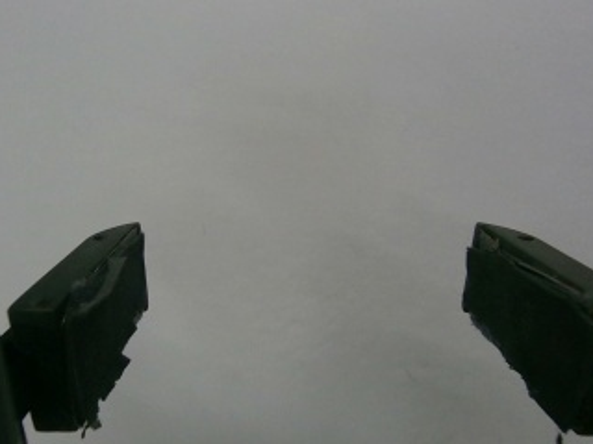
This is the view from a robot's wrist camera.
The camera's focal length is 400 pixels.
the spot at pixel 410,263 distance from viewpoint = 16.4 cm
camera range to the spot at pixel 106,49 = 23.3 cm
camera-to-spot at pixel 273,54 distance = 21.9 cm
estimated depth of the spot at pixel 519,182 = 17.6 cm
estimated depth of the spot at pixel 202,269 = 17.0 cm
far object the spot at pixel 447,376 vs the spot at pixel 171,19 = The spot at pixel 171,19
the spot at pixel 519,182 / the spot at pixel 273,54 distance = 13.7 cm
